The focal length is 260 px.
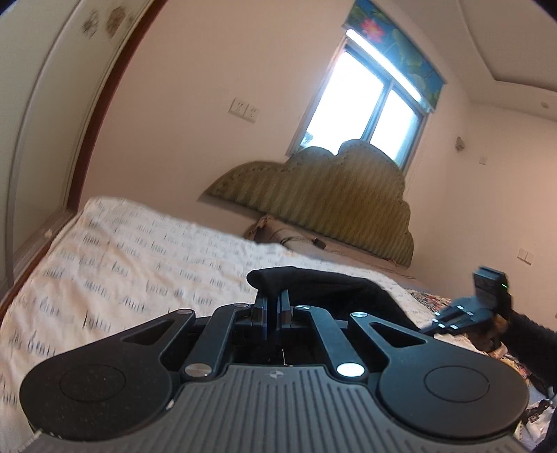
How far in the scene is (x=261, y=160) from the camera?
5.317 ft

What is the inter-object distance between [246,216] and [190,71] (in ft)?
3.292

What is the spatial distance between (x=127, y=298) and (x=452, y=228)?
114.05 inches

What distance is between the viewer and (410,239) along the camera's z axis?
2.440 metres

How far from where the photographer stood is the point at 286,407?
4.8cm

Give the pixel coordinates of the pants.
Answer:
(313, 278)

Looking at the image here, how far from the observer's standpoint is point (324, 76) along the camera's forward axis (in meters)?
1.575

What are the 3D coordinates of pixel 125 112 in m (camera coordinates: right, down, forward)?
(-0.869, -0.710, 1.215)

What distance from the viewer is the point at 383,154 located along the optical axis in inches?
75.97

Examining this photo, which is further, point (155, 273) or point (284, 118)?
point (284, 118)

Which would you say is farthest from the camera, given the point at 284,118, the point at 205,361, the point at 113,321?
the point at 284,118

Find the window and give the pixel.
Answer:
(366, 101)

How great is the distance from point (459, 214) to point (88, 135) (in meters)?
3.267

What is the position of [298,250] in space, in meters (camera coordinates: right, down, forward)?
(0.127, 0.086, 1.343)

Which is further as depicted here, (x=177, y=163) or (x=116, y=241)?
(x=177, y=163)

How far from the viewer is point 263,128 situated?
1.559m

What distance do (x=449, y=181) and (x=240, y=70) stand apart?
2482 millimetres

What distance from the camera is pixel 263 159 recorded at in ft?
5.335

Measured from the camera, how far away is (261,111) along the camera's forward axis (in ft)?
4.972
